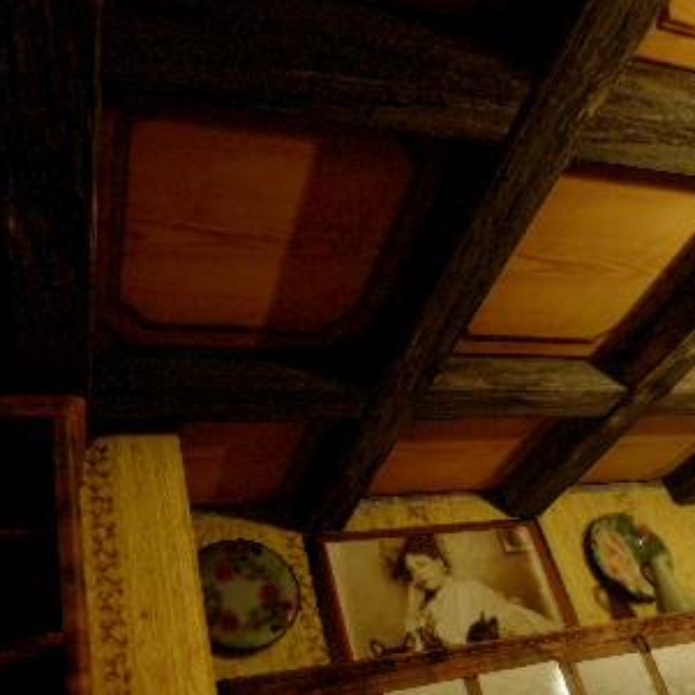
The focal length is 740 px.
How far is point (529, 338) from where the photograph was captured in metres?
2.10

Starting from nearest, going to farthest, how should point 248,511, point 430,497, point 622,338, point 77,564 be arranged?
point 77,564
point 622,338
point 248,511
point 430,497

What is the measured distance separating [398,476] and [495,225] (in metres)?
1.23

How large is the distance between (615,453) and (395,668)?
1.48m

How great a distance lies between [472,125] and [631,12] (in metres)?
0.29

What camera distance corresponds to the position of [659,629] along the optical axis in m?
2.05

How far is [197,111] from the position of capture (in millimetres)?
1368

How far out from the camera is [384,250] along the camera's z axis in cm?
172

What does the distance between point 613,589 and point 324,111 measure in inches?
85.2

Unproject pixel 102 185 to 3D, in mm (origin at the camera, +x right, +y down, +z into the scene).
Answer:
(-445, -279, 1430)

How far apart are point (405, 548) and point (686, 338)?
3.70 feet

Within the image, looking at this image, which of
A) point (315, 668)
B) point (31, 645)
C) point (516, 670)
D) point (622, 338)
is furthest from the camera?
point (622, 338)

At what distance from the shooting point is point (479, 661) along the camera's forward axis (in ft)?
5.79

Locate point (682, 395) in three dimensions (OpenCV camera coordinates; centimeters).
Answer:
(107, 17, 234)

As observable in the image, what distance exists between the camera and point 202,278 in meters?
1.65

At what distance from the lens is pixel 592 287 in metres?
1.99

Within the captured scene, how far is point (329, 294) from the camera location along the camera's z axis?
1783mm

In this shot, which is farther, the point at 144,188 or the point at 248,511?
the point at 248,511

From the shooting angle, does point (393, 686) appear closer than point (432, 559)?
Yes

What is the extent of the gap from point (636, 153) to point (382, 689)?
129cm

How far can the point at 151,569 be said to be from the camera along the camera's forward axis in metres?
1.63

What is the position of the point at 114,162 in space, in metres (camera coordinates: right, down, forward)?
(-0.41, -0.31, 1.40)

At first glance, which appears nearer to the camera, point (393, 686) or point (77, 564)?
point (77, 564)
